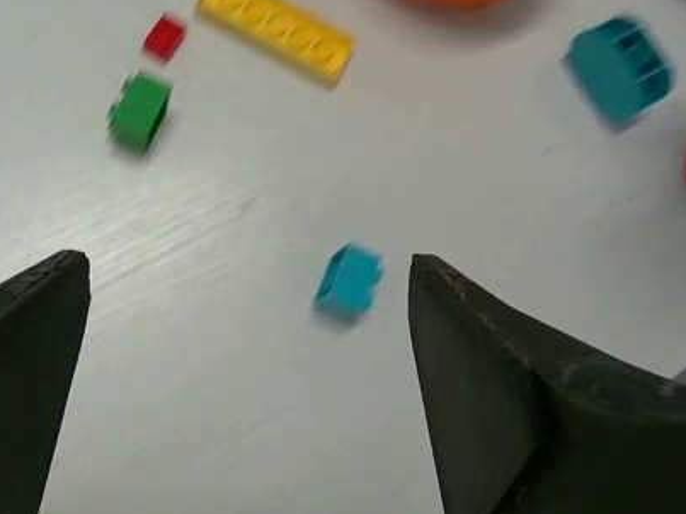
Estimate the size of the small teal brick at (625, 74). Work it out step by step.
True span: about 5.9 cm
Edge pixels: (594, 28), (646, 106)
Apparent span = sqrt((646 - 594)^2 + (106 - 28)^2) = 94 px
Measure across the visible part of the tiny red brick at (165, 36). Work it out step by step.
True span: about 2.6 cm
Edge pixels: (153, 55), (177, 19)
Apparent span = sqrt((177 - 153)^2 + (55 - 19)^2) = 43 px
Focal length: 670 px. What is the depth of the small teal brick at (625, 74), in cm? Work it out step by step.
Depth = focal length * true span / apparent span = 670 * 5.9 / 94 = 42.1 cm
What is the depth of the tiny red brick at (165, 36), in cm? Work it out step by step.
Depth = focal length * true span / apparent span = 670 * 2.6 / 43 = 40.5 cm
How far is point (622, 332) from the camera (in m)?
0.40
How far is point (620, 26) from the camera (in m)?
0.43
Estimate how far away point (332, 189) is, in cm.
39.1
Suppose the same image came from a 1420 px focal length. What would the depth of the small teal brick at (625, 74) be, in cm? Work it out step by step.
Depth = focal length * true span / apparent span = 1420 * 5.9 / 94 = 89.1 cm
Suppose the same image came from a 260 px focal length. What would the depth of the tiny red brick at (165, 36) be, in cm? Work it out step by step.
Depth = focal length * true span / apparent span = 260 * 2.6 / 43 = 15.7 cm
